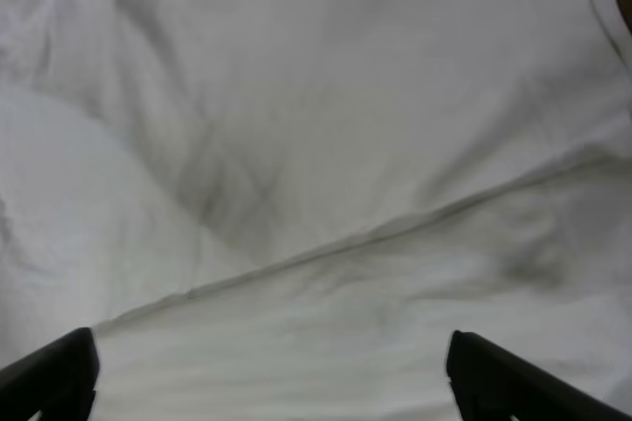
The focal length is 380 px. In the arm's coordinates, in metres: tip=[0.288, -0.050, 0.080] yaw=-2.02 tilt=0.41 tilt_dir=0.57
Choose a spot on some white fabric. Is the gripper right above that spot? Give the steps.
White fabric: at (171, 146)
Where the gripper would land: (350, 244)
Gap right in the picture: about -0.099 m
Gap up in the picture: about 0.043 m
Picture right, in the arm's axes = (cos(yaw), sin(yaw)) = (cos(-2.02), sin(-2.02)) = (-0.434, -0.901)
Picture up, in the arm's axes = (-sin(yaw), cos(yaw)) = (0.901, -0.434)
Move = gap right * picture right + gap up * picture up = -0.099 * (-0.434, -0.901) + 0.043 * (0.901, -0.434) = (0.082, 0.071) m
Goal = tip + move = (0.288, -0.050) + (0.082, 0.071) = (0.370, 0.021) m
Length of the move = sqrt(0.082^2 + 0.071^2) = 0.108 m
Lined up (within 0.02 m)? 0.108 >= 0.02, so no
